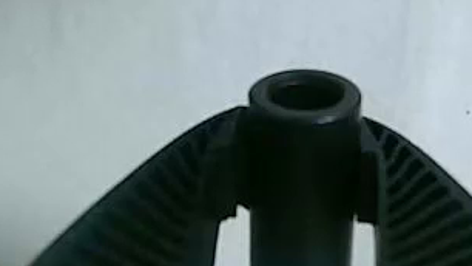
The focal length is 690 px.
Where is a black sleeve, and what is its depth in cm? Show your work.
Location: (303, 198)
Edge pixels: (244, 184), (361, 184)
Span in the image = 361 - 244 = 117 px
Real span ≈ 2.1 cm
Distance from the camera = focal length × real span / span in the image = 690 × 2.1 / 117 = 12.4 cm
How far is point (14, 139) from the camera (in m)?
0.24
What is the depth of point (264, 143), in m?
0.12
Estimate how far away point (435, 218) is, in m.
0.10
